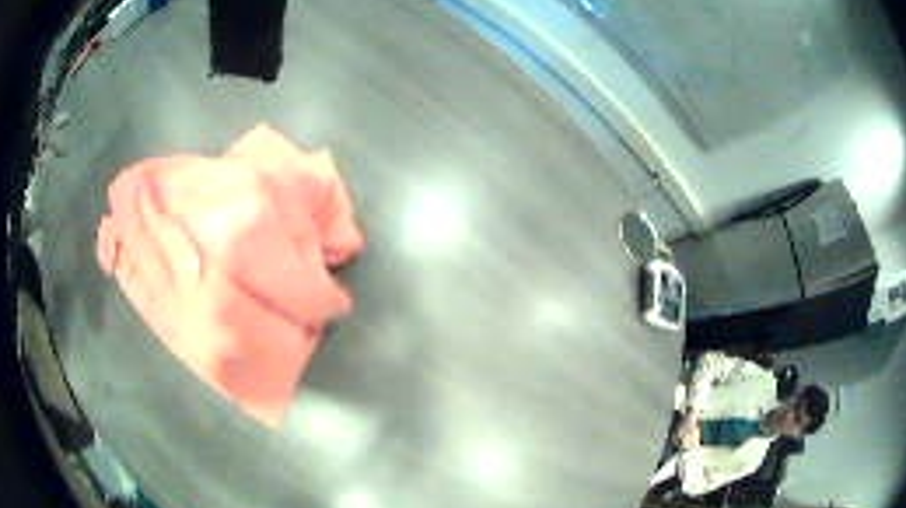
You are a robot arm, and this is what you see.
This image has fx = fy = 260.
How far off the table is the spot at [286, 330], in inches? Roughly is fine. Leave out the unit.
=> 2
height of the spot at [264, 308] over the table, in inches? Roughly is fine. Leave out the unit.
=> 2
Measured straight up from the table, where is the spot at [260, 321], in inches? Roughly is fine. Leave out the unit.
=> 2
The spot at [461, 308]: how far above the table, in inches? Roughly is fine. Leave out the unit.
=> 0
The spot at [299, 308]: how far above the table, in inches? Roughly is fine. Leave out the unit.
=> 3
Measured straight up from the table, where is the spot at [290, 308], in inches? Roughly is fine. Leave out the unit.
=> 3
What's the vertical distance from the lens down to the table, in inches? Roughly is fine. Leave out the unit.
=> 14
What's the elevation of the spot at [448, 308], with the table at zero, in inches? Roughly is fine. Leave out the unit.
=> 0
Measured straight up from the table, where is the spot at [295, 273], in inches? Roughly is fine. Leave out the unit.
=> 3
